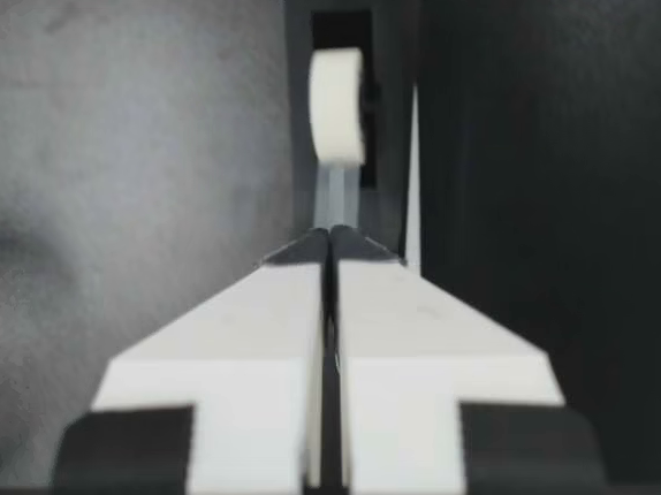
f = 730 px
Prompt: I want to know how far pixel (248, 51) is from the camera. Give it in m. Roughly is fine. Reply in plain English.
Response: Approximately 0.39m.

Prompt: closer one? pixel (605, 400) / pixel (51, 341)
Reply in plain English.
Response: Should be pixel (605, 400).

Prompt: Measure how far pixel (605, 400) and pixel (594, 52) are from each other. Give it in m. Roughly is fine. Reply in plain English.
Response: My estimate is 0.17m.

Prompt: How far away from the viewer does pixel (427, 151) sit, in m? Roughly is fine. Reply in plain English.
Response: Depth: 0.37m.

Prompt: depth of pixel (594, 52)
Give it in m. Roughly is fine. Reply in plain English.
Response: That's 0.35m.

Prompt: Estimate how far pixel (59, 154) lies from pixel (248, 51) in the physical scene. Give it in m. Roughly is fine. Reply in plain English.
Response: I get 0.12m.

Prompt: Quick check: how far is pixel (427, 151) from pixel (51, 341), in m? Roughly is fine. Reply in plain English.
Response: approx 0.23m

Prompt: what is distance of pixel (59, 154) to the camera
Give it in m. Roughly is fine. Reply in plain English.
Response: The depth is 0.41m.

